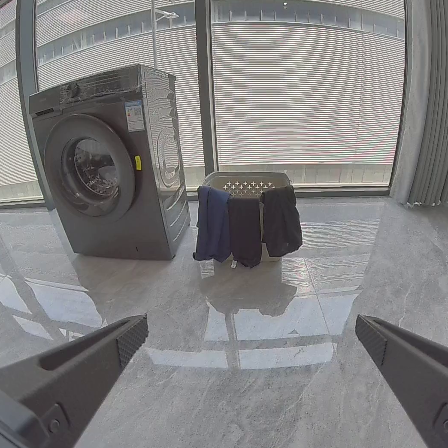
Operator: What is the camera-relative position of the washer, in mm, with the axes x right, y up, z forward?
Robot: (-500, 268, 700)
